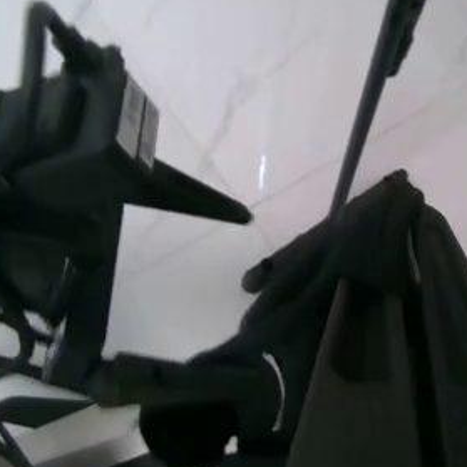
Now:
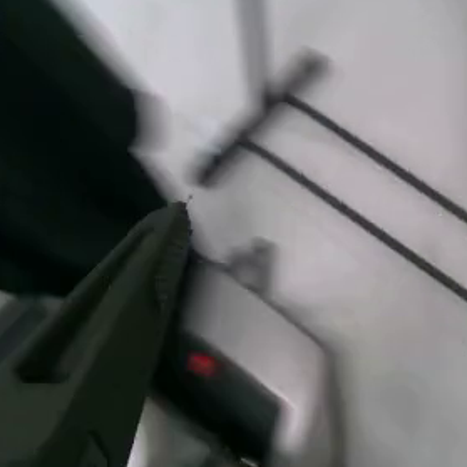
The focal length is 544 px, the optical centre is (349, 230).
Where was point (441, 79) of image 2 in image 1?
out of view
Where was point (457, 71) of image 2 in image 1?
out of view
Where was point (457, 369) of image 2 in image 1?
out of view
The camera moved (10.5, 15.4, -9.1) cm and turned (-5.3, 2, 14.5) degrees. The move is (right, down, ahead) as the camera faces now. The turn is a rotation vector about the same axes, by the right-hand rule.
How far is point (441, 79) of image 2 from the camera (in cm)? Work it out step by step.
Match in image 1: out of view, so can't triangulate
Depth by eye ≈ 126.5 cm
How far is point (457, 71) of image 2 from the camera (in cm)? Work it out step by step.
Match in image 1: out of view, so can't triangulate
Depth by eye ≈ 128.0 cm
